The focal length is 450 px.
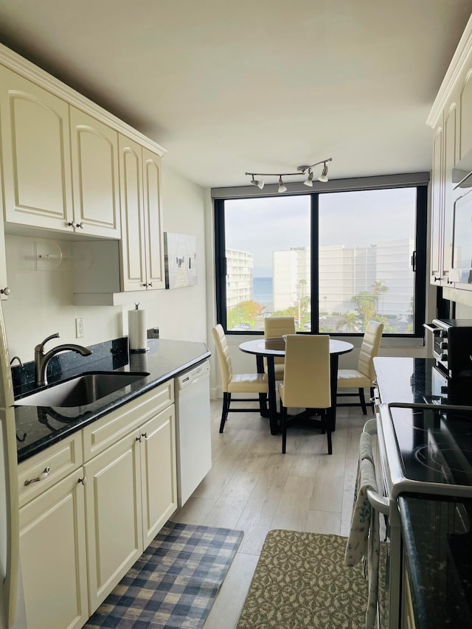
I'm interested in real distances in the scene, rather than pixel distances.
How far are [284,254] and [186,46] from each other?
345cm

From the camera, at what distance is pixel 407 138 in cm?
346

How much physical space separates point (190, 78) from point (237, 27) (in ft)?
1.74

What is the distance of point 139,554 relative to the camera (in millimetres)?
2254

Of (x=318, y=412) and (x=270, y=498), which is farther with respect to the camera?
(x=318, y=412)

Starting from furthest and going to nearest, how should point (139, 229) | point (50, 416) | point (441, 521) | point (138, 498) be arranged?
point (139, 229) → point (138, 498) → point (50, 416) → point (441, 521)

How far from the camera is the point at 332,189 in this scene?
498cm

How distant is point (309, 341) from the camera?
3.71m

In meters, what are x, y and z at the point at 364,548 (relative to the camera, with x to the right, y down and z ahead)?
(0.35, 0.64, 1.25)

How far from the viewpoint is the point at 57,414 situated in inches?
71.5

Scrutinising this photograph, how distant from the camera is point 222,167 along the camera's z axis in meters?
4.29

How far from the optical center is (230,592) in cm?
214

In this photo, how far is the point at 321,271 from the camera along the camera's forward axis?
5258mm

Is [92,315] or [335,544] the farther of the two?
[92,315]

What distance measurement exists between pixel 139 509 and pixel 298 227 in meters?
3.83

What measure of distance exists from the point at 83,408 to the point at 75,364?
0.90 metres

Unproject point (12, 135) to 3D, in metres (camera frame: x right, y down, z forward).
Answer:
(-0.91, -0.73, 1.84)

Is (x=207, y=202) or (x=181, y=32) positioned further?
(x=207, y=202)

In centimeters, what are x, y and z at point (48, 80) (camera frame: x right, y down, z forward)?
(-83, -104, 201)

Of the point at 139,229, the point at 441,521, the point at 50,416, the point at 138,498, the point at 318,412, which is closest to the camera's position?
the point at 441,521

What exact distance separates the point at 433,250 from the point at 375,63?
1.16 metres

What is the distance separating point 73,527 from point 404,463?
4.06 feet

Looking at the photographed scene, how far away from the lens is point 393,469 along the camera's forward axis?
1.29 m
